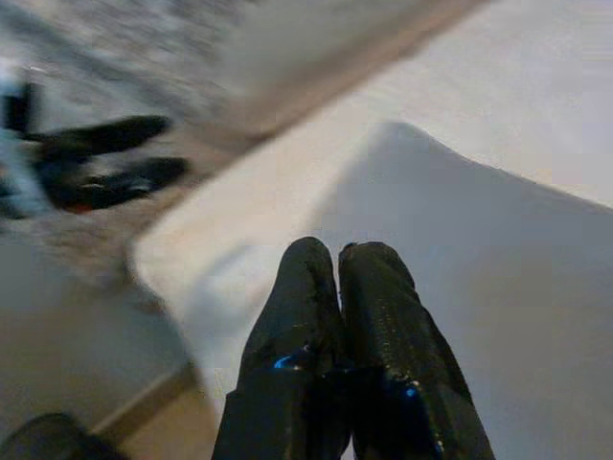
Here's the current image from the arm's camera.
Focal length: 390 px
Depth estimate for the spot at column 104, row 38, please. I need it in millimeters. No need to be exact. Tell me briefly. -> Roughly 521 millimetres.
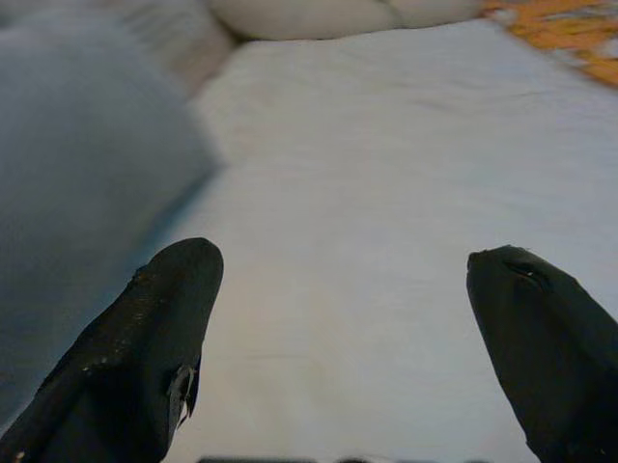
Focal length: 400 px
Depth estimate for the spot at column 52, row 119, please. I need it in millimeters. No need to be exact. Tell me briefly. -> Roughly 321 millimetres.
